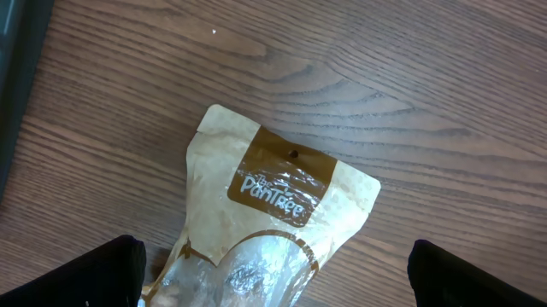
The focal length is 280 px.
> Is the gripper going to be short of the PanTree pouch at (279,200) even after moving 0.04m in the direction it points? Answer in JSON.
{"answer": true}
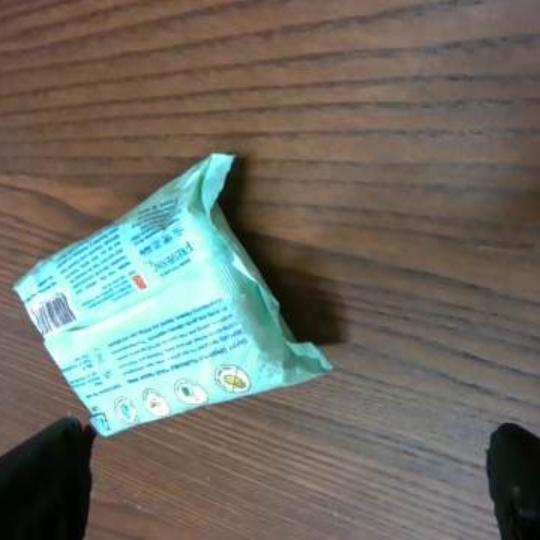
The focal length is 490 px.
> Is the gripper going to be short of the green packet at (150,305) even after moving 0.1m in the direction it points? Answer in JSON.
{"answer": false}
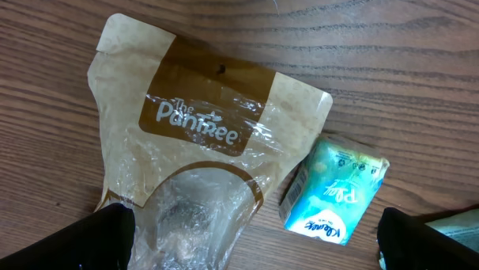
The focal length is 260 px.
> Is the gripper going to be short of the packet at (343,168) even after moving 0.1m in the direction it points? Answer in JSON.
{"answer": false}
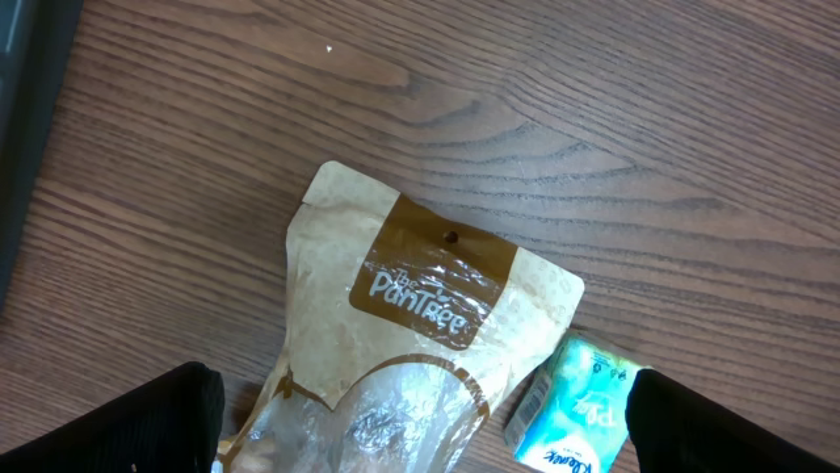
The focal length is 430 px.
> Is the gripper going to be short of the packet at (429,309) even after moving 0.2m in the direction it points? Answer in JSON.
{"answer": false}
